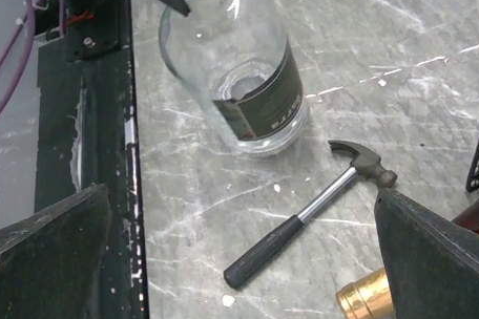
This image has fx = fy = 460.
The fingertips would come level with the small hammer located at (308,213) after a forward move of 123 millimetres.
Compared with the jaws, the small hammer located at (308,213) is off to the right.
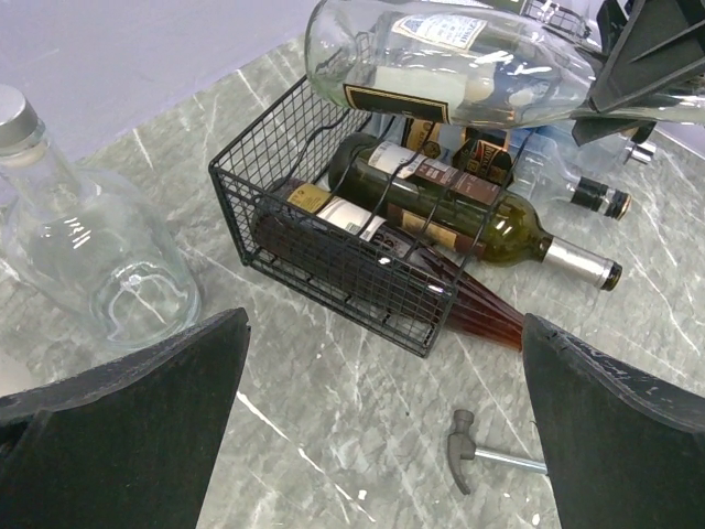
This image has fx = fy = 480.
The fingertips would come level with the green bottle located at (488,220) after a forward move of 230 millimetres.
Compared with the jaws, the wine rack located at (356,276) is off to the left.
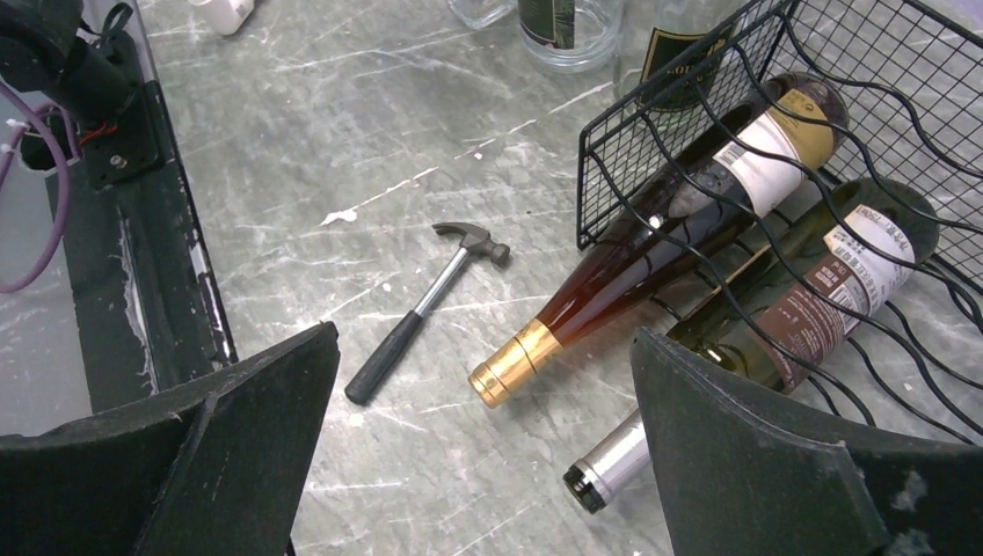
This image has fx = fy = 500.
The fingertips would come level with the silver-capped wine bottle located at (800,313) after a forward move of 89 millimetres.
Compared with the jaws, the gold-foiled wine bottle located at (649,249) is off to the right.
